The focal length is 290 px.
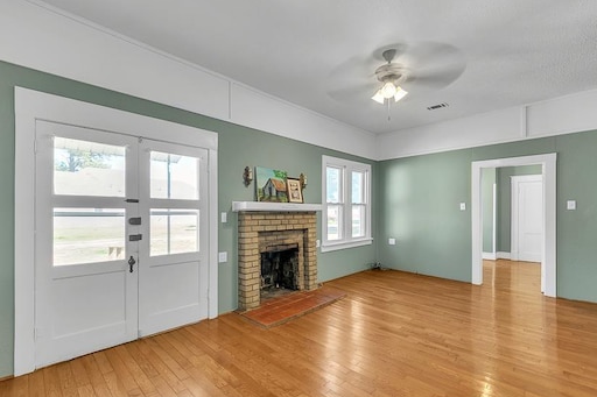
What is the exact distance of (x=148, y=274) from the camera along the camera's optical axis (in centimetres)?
287

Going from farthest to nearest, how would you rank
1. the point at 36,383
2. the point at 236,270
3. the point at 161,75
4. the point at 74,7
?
the point at 236,270
the point at 161,75
the point at 74,7
the point at 36,383

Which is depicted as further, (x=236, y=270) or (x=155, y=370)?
(x=236, y=270)

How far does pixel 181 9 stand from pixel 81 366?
3.17 m

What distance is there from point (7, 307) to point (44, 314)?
25 centimetres

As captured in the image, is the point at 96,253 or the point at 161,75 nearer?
the point at 96,253

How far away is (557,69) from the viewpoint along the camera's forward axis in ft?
12.1

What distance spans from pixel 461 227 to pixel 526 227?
3579 millimetres

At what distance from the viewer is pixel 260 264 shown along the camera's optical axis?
13.6ft

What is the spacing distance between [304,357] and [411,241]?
4.24 meters

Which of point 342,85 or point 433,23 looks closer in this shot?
point 433,23

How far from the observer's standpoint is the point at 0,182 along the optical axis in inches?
82.0

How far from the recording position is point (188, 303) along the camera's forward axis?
10.5ft

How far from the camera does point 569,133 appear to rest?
4.58m

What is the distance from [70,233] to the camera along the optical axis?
239 centimetres

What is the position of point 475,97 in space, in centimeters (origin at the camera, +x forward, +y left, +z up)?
(450, -260, 149)

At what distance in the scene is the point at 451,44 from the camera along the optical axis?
10.0ft

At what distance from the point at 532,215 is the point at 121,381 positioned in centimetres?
918

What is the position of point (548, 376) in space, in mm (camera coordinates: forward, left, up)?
(2366, -1976, -1429)

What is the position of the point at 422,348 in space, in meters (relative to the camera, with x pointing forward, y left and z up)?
(2.79, -1.18, -1.46)

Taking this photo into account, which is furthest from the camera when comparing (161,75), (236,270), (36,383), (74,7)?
(236,270)

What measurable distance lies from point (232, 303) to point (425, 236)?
4.13 m

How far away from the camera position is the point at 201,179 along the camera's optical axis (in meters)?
3.35
